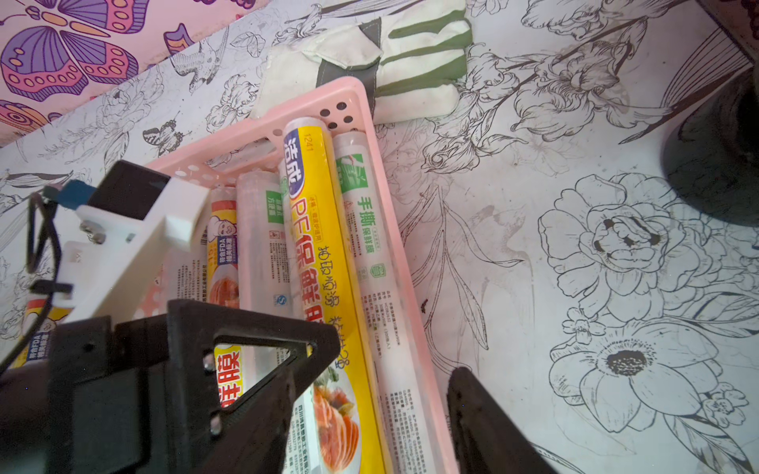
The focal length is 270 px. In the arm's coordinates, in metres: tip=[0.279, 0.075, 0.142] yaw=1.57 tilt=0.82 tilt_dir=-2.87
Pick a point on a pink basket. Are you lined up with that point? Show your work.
Pink basket: at (338, 104)
Going straight down, the gripper lands at: (411, 357)
Error right in the picture ≈ -0.049 m
Error up in the picture ≈ 0.177 m
Picture right, in the arm's axes = (cos(yaw), sin(yaw)) = (cos(1.57), sin(1.57)) = (0.001, 1.000)
Picture up, in the arm's axes = (-sin(yaw), cos(yaw)) = (-1.000, 0.001)
Move = error right × picture right + error up × picture up = -0.049 × (0.001, 1.000) + 0.177 × (-1.000, 0.001) = (-0.177, -0.049) m
Target = tip + move = (0.279, 0.075) + (-0.177, -0.049) = (0.102, 0.026) m
Length of the move = √((-0.177)² + (-0.049)²) = 0.184 m
Lined up (within 0.02 m)? 0.184 ≥ 0.02, so no
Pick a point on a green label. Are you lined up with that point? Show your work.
Green label: at (352, 173)
Going straight down, the gripper lands at: (411, 357)
Error right in the picture ≈ -0.044 m
Error up in the picture ≈ 0.130 m
Picture right, in the arm's axes = (cos(yaw), sin(yaw)) = (cos(1.57), sin(1.57)) = (0.001, 1.000)
Picture up, in the arm's axes = (-sin(yaw), cos(yaw)) = (-1.000, 0.001)
Move = error right × picture right + error up × picture up = -0.044 × (0.001, 1.000) + 0.130 × (-1.000, 0.001) = (-0.130, -0.044) m
Target = tip + move = (0.279, 0.075) + (-0.130, -0.044) = (0.149, 0.031) m
Length of the move = √((-0.130)² + (-0.044)²) = 0.137 m
Lined up (within 0.02 m)? 0.137 ≥ 0.02, so no
